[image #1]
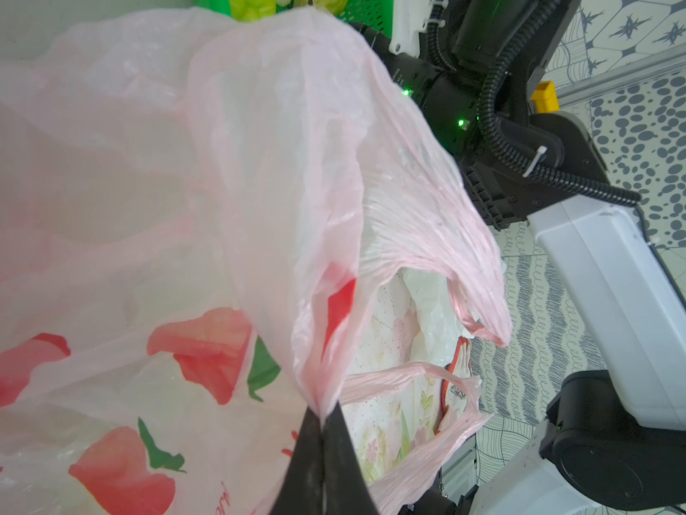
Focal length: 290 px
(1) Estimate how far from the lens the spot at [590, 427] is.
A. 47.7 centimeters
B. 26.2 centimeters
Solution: B
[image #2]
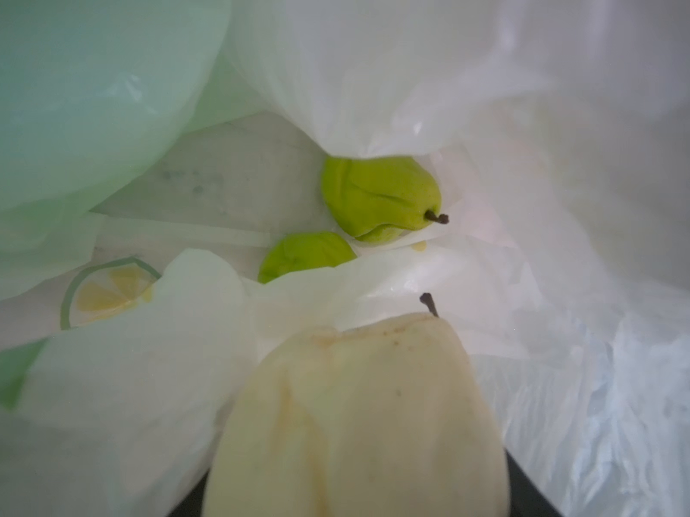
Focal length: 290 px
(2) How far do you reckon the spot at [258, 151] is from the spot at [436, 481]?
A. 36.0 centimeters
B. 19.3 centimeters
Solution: B
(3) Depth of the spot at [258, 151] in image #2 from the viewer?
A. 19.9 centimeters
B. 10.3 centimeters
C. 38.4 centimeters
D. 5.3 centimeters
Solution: A
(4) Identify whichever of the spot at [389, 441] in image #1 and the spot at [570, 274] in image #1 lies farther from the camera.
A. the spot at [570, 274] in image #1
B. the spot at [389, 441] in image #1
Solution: B
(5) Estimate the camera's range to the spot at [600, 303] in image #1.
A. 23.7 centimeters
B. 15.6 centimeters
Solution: A
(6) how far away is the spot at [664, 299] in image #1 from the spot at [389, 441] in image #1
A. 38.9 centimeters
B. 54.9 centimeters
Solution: A
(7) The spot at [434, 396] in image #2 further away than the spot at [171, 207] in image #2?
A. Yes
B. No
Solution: B
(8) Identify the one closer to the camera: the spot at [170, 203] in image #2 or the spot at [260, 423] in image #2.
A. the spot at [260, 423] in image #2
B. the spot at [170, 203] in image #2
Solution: A
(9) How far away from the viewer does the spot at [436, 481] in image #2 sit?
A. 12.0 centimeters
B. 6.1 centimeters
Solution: B
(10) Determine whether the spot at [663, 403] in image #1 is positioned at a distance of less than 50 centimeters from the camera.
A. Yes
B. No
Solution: A
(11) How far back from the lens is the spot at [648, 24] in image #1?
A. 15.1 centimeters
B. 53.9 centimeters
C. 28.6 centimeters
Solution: B
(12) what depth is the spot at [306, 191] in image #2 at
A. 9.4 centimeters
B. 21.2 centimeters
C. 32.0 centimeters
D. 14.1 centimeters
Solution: B
